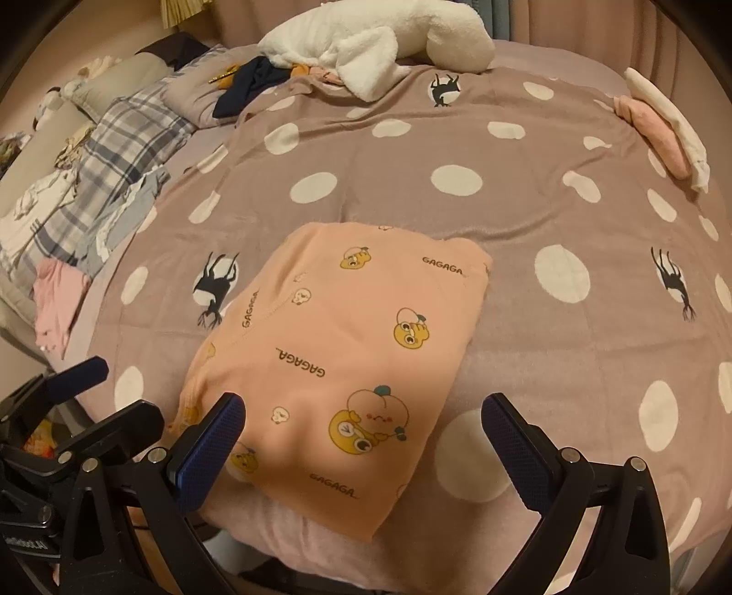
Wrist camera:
Q1. Say how far the spot at (389, 408) is from the peach garment near (338, 361). Give it in mm.
A1. 44 millimetres.

Q2. How far are the spot at (535, 487) and the spot at (135, 287) from each other? Give it in mm.
A2. 498 millimetres.

Q3. Distance of the spotted blanket near (525, 151) relative to the spot at (131, 256)? Give it in mm.
A3. 689 millimetres.

